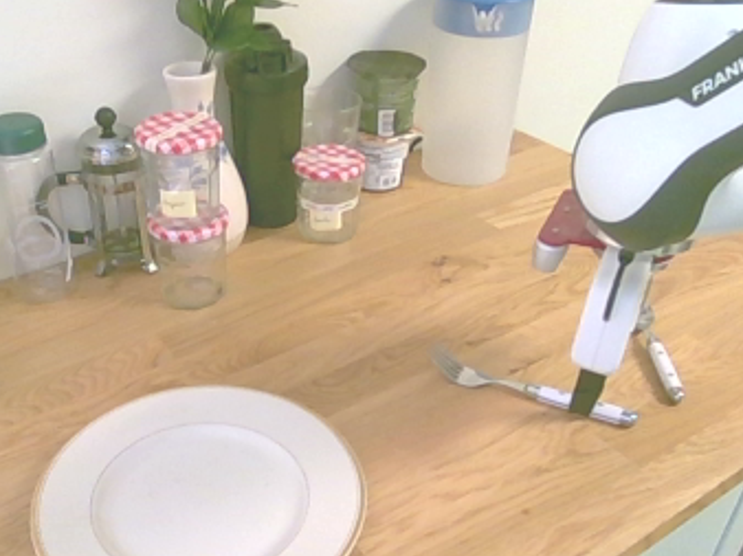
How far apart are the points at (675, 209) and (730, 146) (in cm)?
4.9
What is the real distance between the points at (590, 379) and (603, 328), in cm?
11.9
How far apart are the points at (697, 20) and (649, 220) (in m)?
0.156
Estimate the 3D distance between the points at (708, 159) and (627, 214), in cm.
5.7
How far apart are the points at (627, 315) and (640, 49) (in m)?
0.180
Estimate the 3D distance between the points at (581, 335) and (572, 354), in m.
0.018
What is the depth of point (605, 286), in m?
0.609
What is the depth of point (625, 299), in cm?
60.4
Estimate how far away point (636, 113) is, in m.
0.486
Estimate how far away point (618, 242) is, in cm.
52.7
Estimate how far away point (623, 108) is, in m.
0.495
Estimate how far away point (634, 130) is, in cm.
48.6
